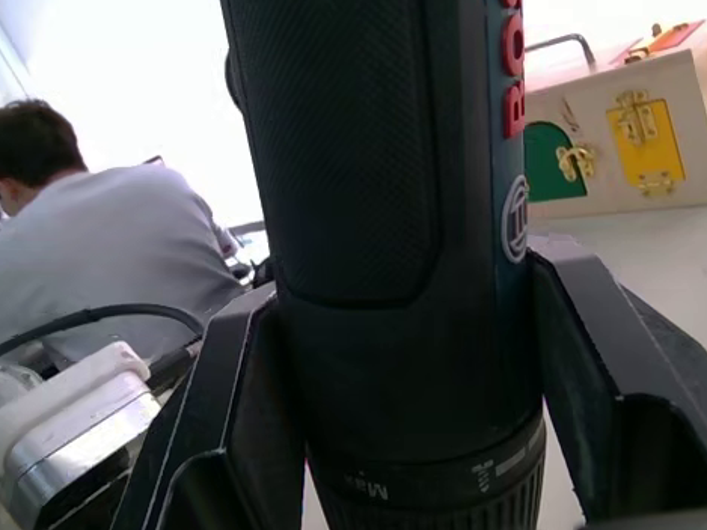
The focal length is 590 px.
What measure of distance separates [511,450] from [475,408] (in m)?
0.01

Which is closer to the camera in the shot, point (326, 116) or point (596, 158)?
point (326, 116)

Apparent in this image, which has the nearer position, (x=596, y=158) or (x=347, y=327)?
(x=347, y=327)

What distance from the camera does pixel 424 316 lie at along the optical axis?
0.233 ft

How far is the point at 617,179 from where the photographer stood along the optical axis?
56.4cm

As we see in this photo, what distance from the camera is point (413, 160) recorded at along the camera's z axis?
0.06m

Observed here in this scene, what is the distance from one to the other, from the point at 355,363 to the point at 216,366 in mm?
17

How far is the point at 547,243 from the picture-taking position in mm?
84

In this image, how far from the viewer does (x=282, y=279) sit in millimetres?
78

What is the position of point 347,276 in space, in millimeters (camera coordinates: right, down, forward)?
(-1, 1, 71)

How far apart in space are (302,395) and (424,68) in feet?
0.16

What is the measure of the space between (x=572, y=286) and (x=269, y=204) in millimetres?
38

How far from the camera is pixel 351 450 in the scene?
0.274 feet

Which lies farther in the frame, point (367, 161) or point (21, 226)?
point (21, 226)

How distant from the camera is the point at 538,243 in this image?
0.09m

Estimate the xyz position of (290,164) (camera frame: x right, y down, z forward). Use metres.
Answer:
(-0.007, -0.011, 0.068)

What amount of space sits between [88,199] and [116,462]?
90.9 centimetres

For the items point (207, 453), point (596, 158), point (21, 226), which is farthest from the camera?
point (21, 226)

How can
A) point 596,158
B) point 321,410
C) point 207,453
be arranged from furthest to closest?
point 596,158 > point 321,410 > point 207,453

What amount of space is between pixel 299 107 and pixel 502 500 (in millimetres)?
62

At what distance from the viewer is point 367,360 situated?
0.07m

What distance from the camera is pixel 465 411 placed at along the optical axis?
78mm

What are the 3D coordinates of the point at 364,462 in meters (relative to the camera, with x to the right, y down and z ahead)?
(0.001, 0.028, 0.083)
